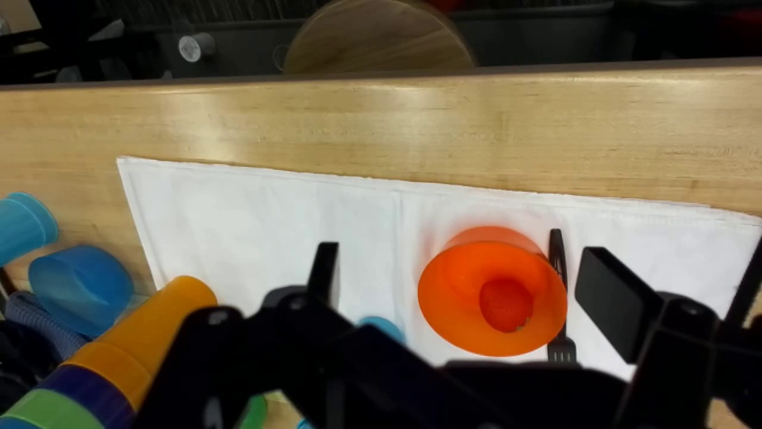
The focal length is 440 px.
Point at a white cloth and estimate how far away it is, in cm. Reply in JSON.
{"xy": [268, 220], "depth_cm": 44.8}
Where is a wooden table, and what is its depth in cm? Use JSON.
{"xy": [297, 131], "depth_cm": 39.3}
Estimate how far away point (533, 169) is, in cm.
35.2
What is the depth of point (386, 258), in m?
0.431
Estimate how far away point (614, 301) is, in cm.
13.6
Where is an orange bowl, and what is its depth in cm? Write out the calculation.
Position in the image: (443, 297)
Opposite edges: (445, 248), (542, 345)
Size in the image = √((542 − 445)² + (345 − 248)²) = 137 px
True size ≈ 11.8 cm
Depth = focal length × true size ÷ size in the image = 440 × 11.8 ÷ 137 = 37.9 cm
